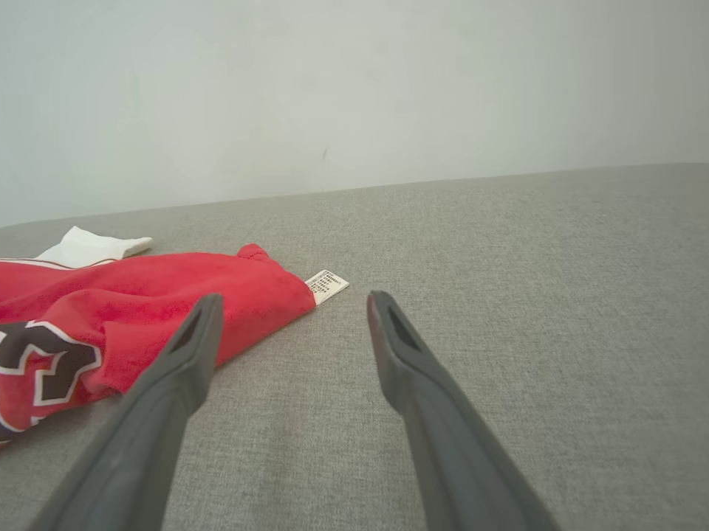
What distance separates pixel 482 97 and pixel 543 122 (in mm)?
86

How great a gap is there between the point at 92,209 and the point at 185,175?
211 mm

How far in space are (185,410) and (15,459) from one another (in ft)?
0.571

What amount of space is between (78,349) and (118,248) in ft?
0.588

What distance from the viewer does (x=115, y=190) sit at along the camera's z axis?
58.8 centimetres

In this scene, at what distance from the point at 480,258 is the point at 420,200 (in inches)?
4.34

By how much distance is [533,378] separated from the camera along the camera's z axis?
0.567 feet

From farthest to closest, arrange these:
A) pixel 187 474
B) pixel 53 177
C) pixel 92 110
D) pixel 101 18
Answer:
pixel 53 177 > pixel 92 110 > pixel 101 18 > pixel 187 474

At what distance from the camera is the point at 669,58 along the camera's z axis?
45.4 centimetres

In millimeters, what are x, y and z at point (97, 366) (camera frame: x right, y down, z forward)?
(-131, 51, 164)

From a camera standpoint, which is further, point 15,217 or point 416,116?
point 15,217

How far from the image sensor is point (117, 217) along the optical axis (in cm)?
40.8

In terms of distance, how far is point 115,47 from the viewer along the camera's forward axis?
1.570ft

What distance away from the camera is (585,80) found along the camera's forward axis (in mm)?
473

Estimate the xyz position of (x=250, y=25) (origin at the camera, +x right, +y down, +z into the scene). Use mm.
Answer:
(-132, -307, 462)

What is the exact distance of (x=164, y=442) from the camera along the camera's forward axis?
63 mm

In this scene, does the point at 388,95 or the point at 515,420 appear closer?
the point at 515,420

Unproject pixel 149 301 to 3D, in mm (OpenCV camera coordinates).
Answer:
(-115, 20, 188)

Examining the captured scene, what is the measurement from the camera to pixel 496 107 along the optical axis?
49.5 centimetres

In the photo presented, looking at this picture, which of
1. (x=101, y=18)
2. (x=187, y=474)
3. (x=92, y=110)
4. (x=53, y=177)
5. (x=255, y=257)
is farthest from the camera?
(x=53, y=177)

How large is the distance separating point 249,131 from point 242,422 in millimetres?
467

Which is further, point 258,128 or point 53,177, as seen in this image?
point 53,177

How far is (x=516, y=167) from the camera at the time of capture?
53.0cm
